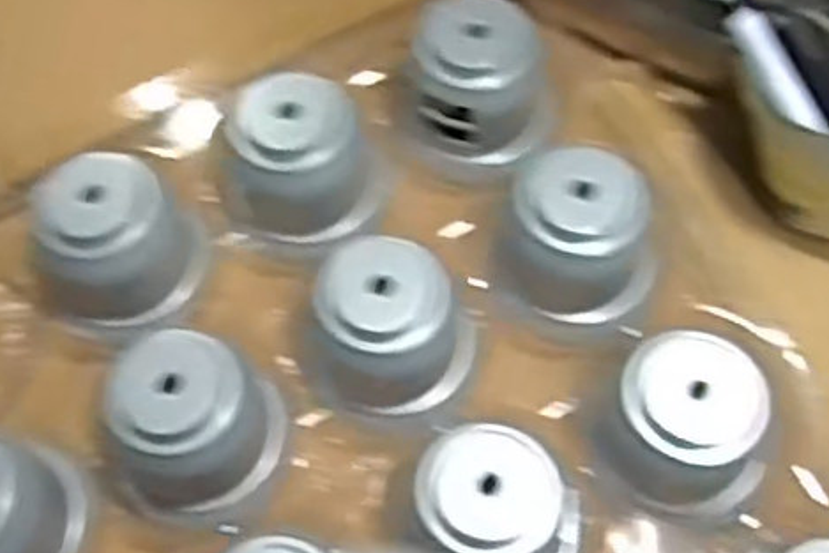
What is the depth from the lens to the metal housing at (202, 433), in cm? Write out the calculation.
Opposite edges: (188, 328), (188, 515)
Actual size parallel to the image plane ≈ 8.8 cm
Size in the image = 515 - 328 = 187 px
Focal length ≈ 1170 px
Depth = focal length · actual size / size in the image = 1170 · 8.8 / 187 = 55.1 cm
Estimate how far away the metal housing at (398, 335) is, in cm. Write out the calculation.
Opposite edges: (387, 235), (387, 413)
Actual size parallel to the image plane ≈ 8.8 cm
Size in the image = 413 - 235 = 178 px
Depth = focal length · actual size / size in the image = 1170 · 8.8 / 178 = 57.8 cm
